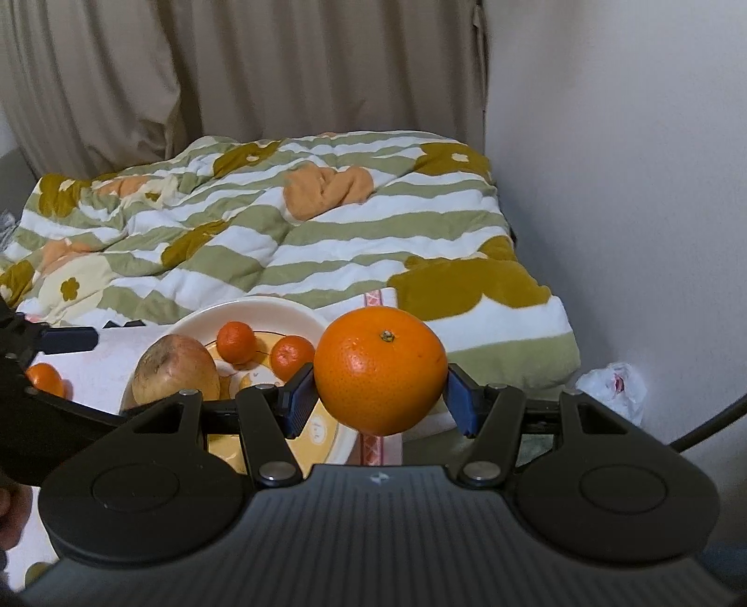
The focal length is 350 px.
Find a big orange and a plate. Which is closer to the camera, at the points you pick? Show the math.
Big orange: at (379, 365), depth ≈ 11.7 cm
Plate: at (325, 441), depth ≈ 22.8 cm
Depths: 11.7 < 22.8
Closer: big orange
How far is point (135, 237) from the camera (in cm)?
76.1
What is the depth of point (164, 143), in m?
1.14
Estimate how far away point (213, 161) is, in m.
1.01
